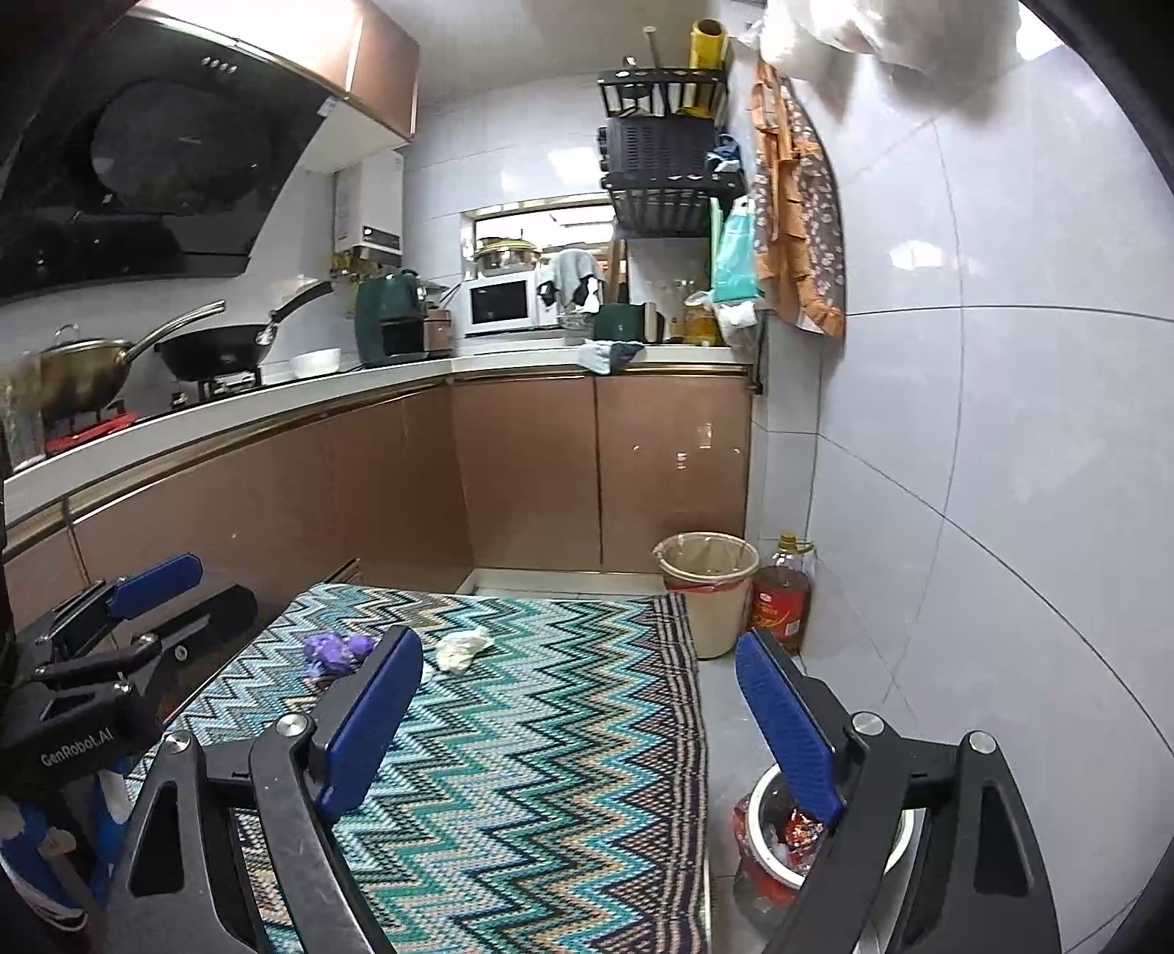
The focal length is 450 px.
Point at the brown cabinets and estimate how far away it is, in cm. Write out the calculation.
Pixel: (529, 478)
Opposite edges: (523, 381), (531, 568)
Apparent size = √((531 − 523)² + (568 − 381)²) = 187 px
Real size ≈ 61.3 cm
Distance = focal length × real size ÷ apparent size = 450 × 61.3 ÷ 187 = 147.5 cm
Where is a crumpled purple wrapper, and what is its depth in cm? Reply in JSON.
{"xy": [334, 654], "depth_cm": 44.3}
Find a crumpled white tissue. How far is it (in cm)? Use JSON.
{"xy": [461, 648], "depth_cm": 49.5}
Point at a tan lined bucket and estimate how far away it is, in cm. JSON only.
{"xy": [706, 588], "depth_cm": 105.4}
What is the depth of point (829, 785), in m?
0.062
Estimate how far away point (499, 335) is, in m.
1.779
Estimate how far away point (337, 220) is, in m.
1.285
